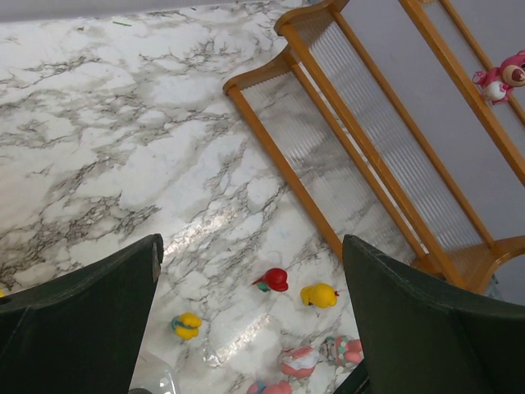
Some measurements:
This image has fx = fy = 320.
Question: the red toy at [274, 279] how wide
Measure in inches. Tell me briefly.
Answer: 1.1 inches or so.

Question: Can u tell how long the yellow toy at [321, 295] is
Measure in inches. Answer in a sentence.
Answer: I make the yellow toy at [321, 295] about 2.4 inches.

Question: Looking at the picture, what's the actual width of the yellow toy at [321, 295] (inches)? Tell me briefly.
Answer: The yellow toy at [321, 295]: about 1.3 inches.

Question: Guess how far the yellow toy at [321, 295] is from the lens. Measure in inches. Tell me briefly.
Answer: Roughly 19.0 inches from the viewpoint.

